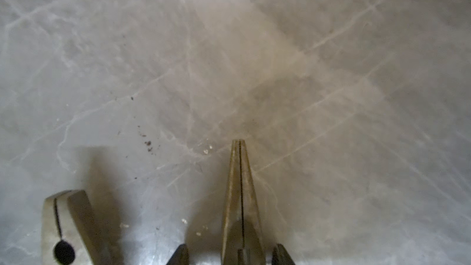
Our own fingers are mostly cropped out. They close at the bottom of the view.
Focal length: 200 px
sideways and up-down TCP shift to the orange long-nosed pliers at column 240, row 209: right 0cm, then up 3cm
